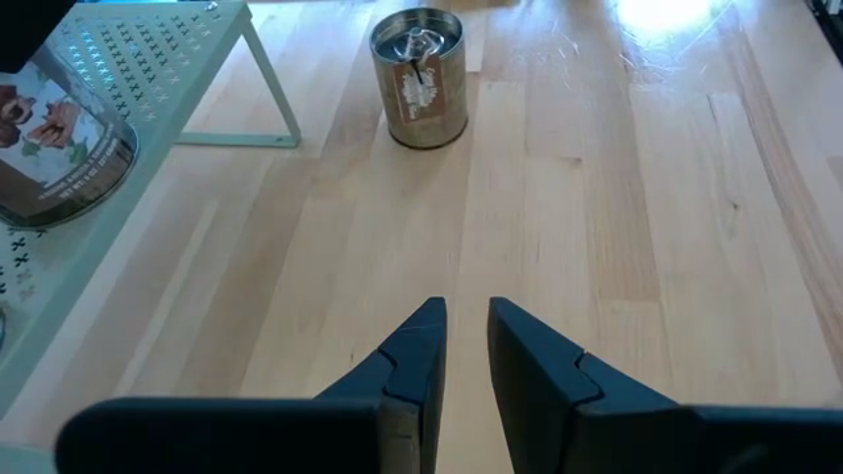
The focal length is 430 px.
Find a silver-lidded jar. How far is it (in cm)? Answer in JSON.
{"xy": [416, 41], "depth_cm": 32.7}
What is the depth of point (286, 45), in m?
0.504
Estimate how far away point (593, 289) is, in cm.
30.2
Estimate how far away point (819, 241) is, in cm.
30.2
